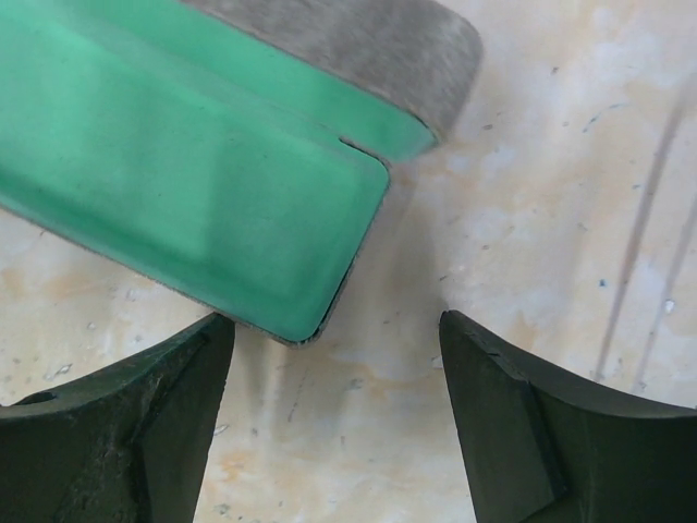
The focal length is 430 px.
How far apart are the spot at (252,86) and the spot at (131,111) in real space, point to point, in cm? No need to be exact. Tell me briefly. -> The spot at (252,86) and the spot at (131,111) sit about 4 cm from each other.
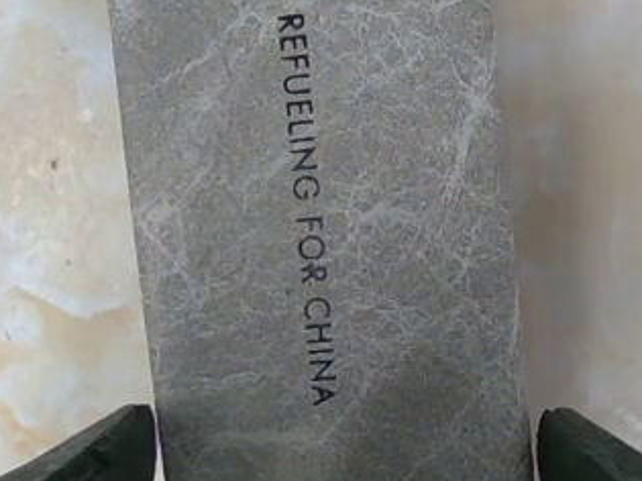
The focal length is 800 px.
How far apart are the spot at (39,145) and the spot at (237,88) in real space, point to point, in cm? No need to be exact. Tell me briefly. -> The spot at (39,145) and the spot at (237,88) sit about 6 cm from each other.
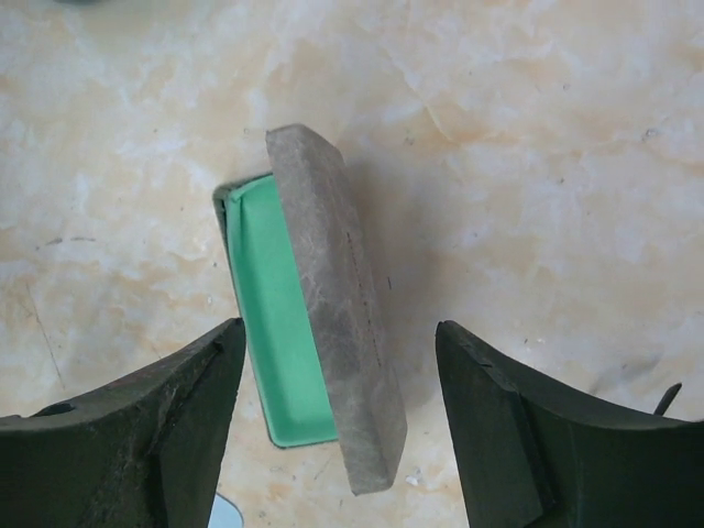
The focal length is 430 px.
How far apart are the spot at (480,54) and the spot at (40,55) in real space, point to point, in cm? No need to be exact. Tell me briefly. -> The spot at (480,54) and the spot at (40,55) sit about 29 cm from each other.
